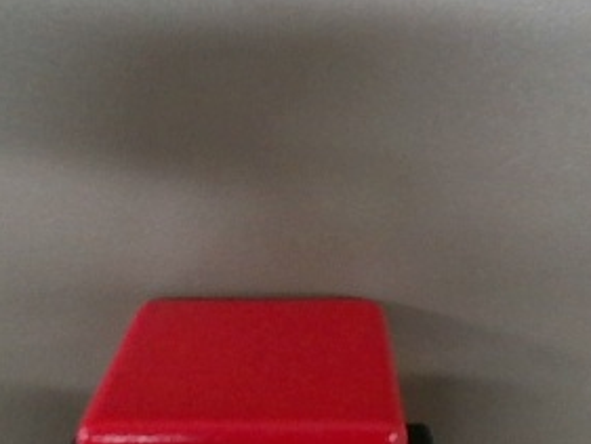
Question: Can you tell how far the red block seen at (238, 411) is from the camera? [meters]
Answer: Approx. 0.130 m.

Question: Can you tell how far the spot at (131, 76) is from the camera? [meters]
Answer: Approx. 0.154 m.

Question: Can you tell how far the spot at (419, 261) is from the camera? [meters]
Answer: Approx. 0.165 m.

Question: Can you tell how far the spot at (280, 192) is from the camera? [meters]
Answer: Approx. 0.161 m.

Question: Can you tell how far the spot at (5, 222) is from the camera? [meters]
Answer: Approx. 0.164 m.

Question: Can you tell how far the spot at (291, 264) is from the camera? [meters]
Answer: Approx. 0.166 m.

